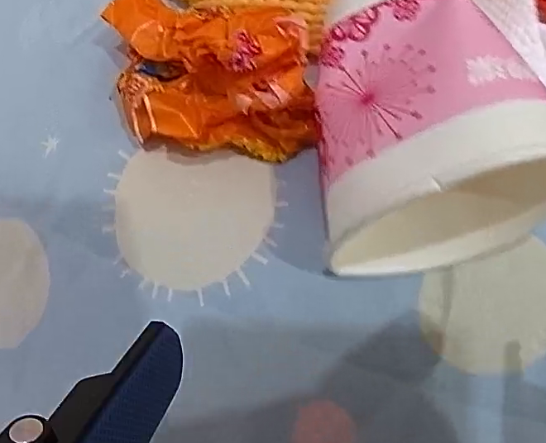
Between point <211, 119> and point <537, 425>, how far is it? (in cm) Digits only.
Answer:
14.5
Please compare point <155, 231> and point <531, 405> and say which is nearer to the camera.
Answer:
point <531, 405>
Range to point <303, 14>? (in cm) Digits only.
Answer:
18.4
